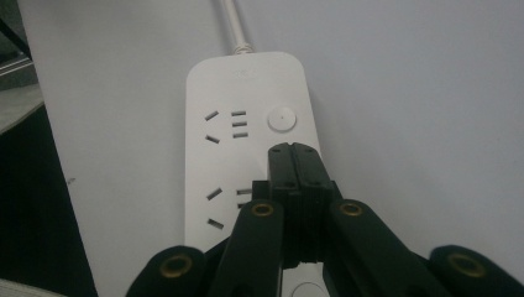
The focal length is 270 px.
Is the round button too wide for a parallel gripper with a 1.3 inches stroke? no
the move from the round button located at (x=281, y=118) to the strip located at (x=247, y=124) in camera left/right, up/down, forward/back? 0.7 inches left, then 0.1 inches down, then 0.0 inches forward
